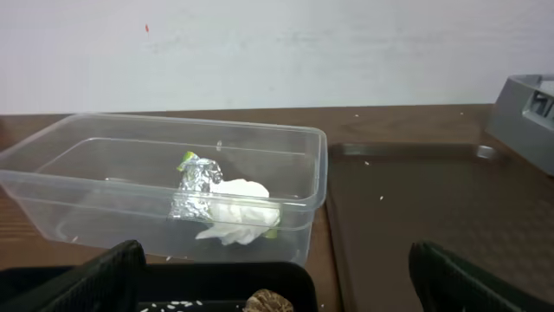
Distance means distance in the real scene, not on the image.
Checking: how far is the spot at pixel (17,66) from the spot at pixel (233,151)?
524 millimeters

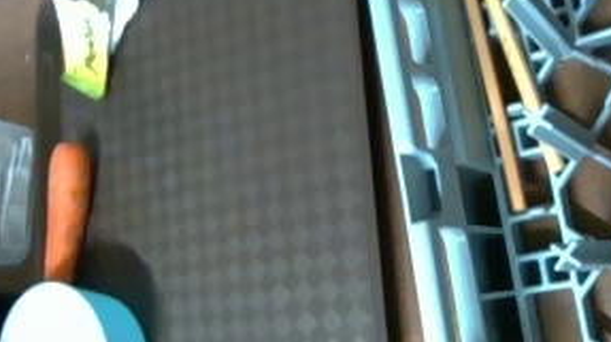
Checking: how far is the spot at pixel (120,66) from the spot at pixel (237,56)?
115 millimeters

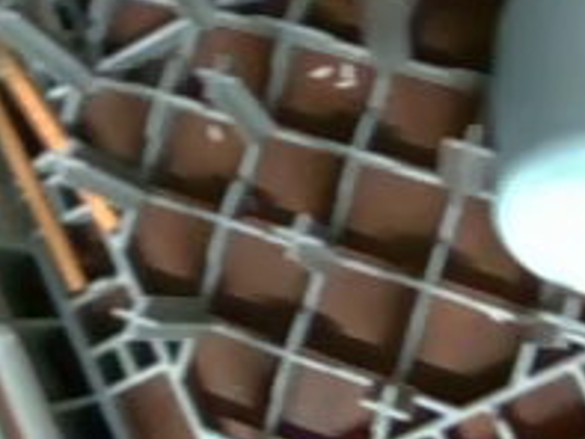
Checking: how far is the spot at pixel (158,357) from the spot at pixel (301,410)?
56 millimeters

